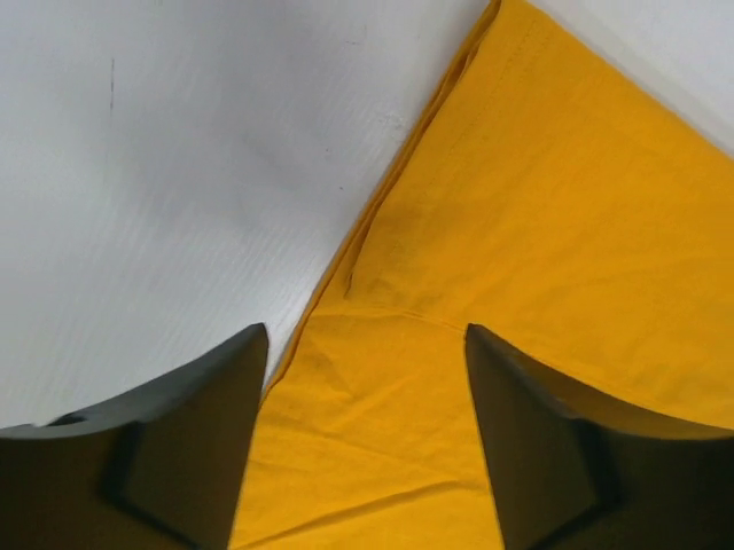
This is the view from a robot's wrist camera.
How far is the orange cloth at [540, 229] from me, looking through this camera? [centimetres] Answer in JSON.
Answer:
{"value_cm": 19.3}
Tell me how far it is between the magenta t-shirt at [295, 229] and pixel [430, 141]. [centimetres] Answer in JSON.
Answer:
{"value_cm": null}
